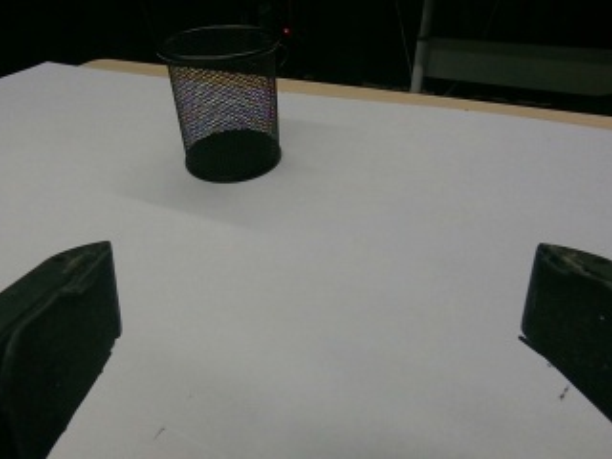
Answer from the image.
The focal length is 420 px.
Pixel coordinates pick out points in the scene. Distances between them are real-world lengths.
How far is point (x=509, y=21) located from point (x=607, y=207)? Approx. 63.3 in
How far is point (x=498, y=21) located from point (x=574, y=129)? Approx. 58.1 in
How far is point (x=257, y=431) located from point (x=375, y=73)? Approx. 74.7 in
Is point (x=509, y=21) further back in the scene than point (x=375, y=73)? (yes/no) No
